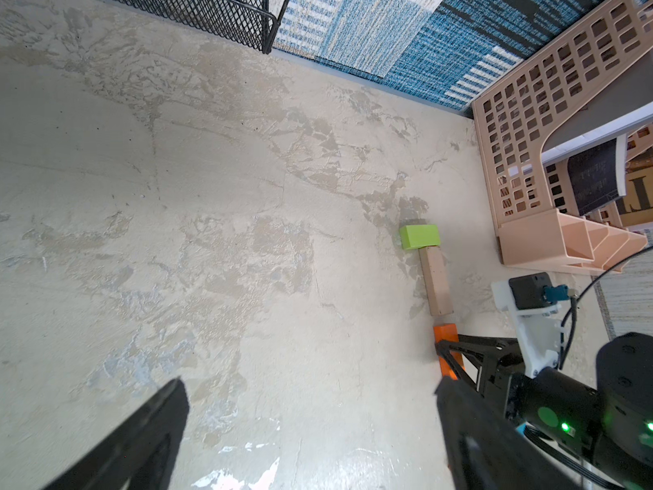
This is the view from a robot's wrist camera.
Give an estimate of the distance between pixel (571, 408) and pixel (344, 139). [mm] about 362 mm
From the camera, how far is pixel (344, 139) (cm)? about 38.3 cm
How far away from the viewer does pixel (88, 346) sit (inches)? about 8.5 in
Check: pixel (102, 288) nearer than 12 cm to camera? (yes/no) no
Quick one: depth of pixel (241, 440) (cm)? about 24.9 cm
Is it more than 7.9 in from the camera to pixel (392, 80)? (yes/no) yes
